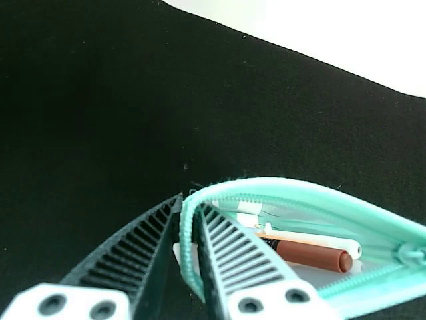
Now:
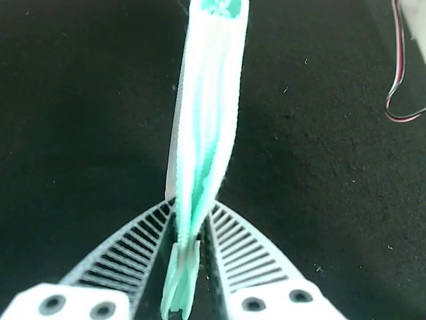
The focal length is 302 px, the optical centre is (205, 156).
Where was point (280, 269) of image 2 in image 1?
on the gripper
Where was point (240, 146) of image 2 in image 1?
hidden
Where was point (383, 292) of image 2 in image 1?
out of view
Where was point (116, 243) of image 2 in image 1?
on the gripper
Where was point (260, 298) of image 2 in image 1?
on the gripper
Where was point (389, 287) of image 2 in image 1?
out of view
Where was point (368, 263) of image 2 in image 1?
out of view
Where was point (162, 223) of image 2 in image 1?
on the gripper
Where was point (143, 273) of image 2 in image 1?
on the gripper
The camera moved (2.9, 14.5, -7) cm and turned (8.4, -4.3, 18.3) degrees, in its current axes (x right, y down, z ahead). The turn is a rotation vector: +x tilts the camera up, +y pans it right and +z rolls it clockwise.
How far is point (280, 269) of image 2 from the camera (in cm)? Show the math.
Match in image 1: it moves with the camera, so can't triangulate
Depth ≈ 8.9 cm
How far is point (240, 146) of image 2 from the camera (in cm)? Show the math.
Match in image 1: hidden, so can't triangulate
Depth ≈ 32.2 cm
